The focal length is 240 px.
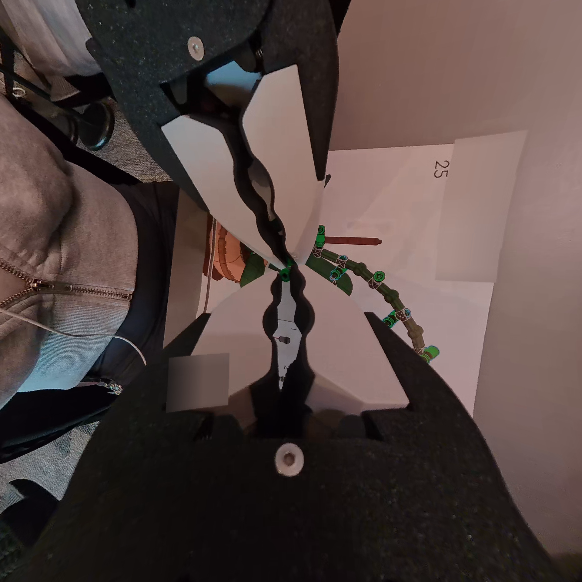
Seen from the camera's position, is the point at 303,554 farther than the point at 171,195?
No

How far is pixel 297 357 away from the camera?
156 millimetres

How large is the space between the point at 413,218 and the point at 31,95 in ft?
7.32

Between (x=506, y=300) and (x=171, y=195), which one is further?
(x=171, y=195)

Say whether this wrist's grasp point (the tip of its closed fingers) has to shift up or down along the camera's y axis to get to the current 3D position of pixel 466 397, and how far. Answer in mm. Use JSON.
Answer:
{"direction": "down", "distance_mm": 65}

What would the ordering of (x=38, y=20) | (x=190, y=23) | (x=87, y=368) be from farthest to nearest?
1. (x=87, y=368)
2. (x=38, y=20)
3. (x=190, y=23)

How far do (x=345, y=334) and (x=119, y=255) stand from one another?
0.30 meters

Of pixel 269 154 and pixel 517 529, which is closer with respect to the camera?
pixel 517 529

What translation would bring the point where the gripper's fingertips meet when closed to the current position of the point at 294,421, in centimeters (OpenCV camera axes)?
(0.3, 9.2, 1.1)

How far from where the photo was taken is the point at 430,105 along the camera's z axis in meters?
0.13

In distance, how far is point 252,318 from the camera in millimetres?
91

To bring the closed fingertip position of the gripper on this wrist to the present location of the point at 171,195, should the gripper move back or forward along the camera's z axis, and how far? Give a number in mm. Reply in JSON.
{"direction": "forward", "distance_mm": 227}

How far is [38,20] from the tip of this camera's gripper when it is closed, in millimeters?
267

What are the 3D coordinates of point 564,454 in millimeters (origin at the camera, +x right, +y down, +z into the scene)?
(125, 75, 112)

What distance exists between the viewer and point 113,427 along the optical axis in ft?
0.19

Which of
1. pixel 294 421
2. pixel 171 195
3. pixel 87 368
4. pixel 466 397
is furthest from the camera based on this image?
pixel 171 195

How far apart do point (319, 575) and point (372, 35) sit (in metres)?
0.23

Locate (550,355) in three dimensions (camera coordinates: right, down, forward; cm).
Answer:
(12.2, 3.0, 11.4)

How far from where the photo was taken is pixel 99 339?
0.28 meters

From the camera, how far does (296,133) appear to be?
0.323 feet

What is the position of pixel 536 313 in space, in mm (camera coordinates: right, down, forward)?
(117, 11, 116)

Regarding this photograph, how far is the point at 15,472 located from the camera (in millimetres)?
1511

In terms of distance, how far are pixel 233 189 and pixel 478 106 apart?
0.13 meters

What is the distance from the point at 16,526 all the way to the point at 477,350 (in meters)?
0.45

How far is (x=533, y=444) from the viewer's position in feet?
0.38

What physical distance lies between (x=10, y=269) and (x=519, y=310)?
34.4 cm

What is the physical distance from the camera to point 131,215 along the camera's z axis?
0.31m
